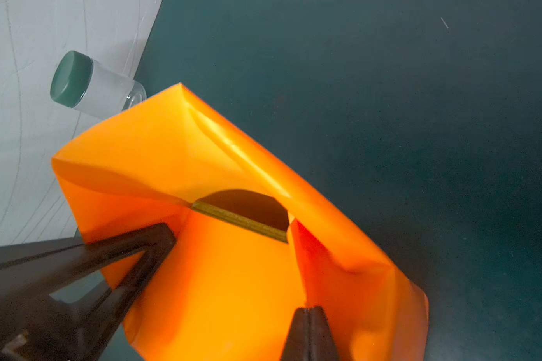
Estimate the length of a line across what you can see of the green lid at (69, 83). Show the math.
True size: about 8.0 cm
Opposite edges: (60, 104), (82, 54)
Size in the image = sqrt((82 - 60)^2 + (104 - 54)^2) = 55 px
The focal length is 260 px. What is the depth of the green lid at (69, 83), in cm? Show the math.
Depth = focal length * true size / size in the image = 260 * 8.0 / 55 = 37.8 cm
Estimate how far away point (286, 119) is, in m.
0.309
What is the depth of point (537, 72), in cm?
19.6
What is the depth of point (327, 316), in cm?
8.8
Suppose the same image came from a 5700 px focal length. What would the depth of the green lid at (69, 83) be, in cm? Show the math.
Depth = focal length * true size / size in the image = 5700 * 8.0 / 55 = 829.1 cm
